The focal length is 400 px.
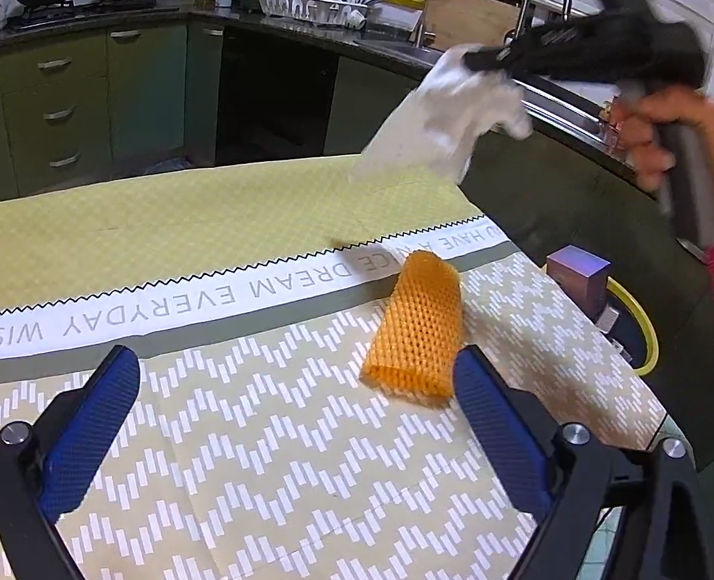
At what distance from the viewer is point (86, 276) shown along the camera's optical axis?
0.909 feet

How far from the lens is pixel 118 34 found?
3.695ft

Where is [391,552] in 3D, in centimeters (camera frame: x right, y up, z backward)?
(2.6, -15.1, -19.4)

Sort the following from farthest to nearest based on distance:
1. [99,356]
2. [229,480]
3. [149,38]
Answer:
[149,38] > [99,356] > [229,480]

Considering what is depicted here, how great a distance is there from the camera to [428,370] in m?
0.270

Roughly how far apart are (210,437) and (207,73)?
1645 mm

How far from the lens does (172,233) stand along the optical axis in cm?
33.9

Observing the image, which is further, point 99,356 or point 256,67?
point 256,67

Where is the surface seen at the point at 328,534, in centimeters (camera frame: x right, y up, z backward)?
(-1.1, -13.9, -19.6)

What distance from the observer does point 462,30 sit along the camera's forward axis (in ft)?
4.052

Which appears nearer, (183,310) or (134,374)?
(134,374)

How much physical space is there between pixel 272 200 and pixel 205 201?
70 millimetres

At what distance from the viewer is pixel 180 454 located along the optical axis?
207 millimetres

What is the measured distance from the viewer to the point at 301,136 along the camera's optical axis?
1.287 m

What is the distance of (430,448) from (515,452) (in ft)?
0.601

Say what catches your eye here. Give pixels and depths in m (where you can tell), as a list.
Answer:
- crumpled white paper towel (436, 122): 0.254 m
- worktop (234, 441): 0.224 m
- table (182, 233): 0.342 m
- yellow-rimmed bin (640, 324)
- purple box (579, 272): 0.449 m
- orange foam net sleeve (419, 330)

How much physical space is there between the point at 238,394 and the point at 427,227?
0.289 metres

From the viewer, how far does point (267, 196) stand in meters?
0.406
